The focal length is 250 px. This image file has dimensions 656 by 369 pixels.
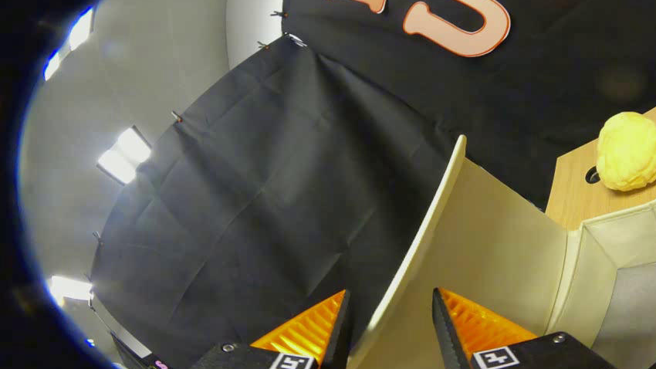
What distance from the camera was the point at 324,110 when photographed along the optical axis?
0.939 m

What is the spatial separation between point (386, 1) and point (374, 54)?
0.263 m

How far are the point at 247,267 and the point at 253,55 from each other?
115.7 centimetres

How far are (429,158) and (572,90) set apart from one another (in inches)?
21.34

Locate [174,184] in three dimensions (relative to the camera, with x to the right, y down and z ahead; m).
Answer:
(-0.691, 0.001, 0.976)

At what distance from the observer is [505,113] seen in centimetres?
63.2

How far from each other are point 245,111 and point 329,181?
1.802ft

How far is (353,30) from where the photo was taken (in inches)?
32.09

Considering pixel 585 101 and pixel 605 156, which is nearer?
pixel 605 156

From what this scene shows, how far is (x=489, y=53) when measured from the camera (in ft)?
1.709

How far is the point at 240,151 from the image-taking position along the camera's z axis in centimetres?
98.5

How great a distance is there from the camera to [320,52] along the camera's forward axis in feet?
3.511

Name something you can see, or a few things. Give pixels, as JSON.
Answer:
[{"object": "yellow knobbly ball", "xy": [631, 150]}]

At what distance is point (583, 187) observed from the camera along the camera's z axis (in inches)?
14.42

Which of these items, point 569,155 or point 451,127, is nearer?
point 569,155

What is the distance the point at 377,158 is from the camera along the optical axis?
0.846 meters

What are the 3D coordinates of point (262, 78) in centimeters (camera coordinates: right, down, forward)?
(-34.4, -56.8, 109.0)

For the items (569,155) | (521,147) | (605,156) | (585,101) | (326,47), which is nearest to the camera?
(605,156)
